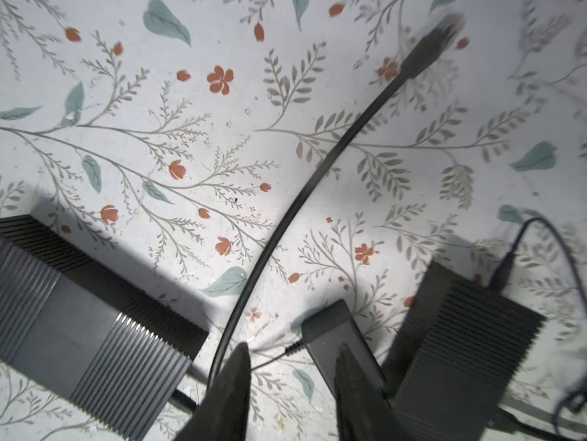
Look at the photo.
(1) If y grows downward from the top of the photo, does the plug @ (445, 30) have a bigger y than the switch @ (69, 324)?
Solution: no
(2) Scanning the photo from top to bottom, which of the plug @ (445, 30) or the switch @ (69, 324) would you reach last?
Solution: the switch
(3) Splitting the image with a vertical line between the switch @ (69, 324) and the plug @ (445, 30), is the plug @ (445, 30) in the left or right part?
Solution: right
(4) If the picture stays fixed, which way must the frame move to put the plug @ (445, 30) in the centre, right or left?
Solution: right
